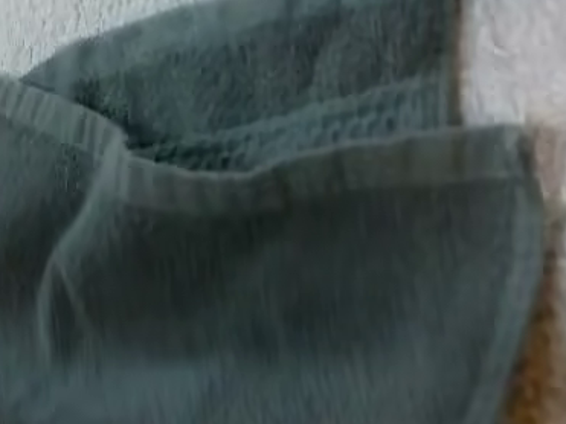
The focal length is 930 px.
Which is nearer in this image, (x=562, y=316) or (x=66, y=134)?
(x=562, y=316)

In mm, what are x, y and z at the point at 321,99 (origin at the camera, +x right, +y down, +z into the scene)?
(11, -32, 270)

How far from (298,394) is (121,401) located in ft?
0.204

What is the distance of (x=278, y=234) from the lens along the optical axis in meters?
0.264

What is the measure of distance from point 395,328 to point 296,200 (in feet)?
0.151

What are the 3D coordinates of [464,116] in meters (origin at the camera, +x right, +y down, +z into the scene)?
(0.047, -0.024, 0.249)

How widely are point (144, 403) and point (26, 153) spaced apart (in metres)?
0.103

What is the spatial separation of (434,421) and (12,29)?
23.1 cm

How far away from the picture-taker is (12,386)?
30.5 centimetres

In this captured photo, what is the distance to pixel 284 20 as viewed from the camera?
0.281m

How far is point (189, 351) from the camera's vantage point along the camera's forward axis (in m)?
0.274

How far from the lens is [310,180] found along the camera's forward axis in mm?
260

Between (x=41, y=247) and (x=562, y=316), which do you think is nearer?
(x=562, y=316)

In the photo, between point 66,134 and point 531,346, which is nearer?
point 531,346

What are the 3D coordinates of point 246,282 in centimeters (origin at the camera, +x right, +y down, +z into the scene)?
(-1.0, 2.0, 26.8)

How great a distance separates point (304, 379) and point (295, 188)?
0.053 metres

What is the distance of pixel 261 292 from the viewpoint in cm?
26.5

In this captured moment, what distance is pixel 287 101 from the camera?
0.276 metres

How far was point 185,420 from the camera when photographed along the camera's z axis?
26.6 centimetres

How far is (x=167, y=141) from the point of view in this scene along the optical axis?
294 millimetres

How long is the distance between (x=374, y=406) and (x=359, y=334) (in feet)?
0.066
